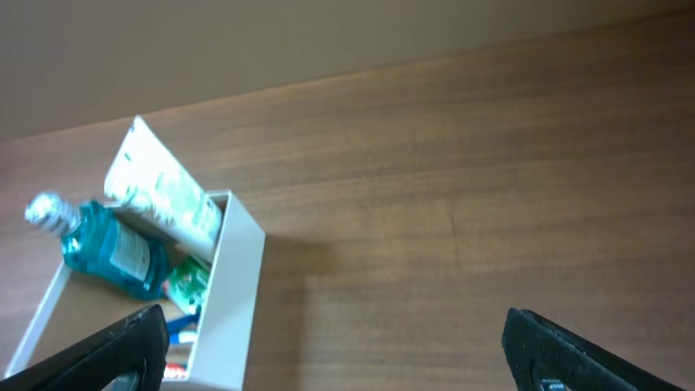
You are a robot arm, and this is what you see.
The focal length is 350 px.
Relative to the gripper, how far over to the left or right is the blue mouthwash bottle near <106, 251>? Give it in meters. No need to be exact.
left by 0.25 m
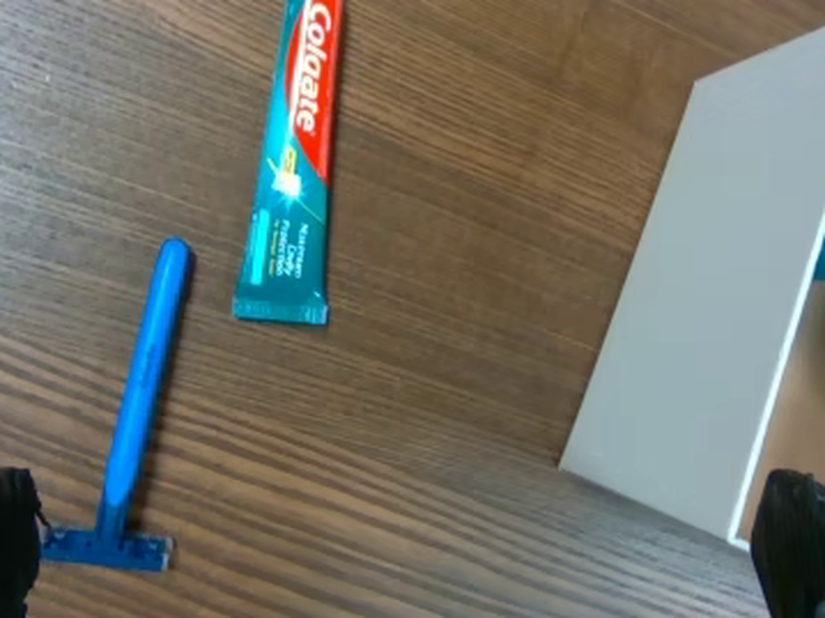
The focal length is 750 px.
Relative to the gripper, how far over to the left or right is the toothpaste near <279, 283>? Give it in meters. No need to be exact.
left by 0.04 m
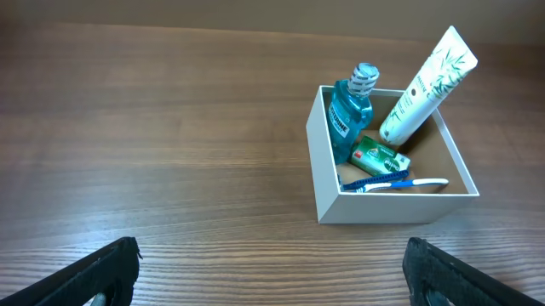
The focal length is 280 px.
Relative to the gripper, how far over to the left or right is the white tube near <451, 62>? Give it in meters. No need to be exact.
right by 0.22 m
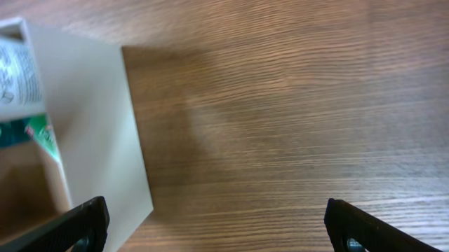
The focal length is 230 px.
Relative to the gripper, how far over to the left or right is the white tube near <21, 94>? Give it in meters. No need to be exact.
left by 0.13 m
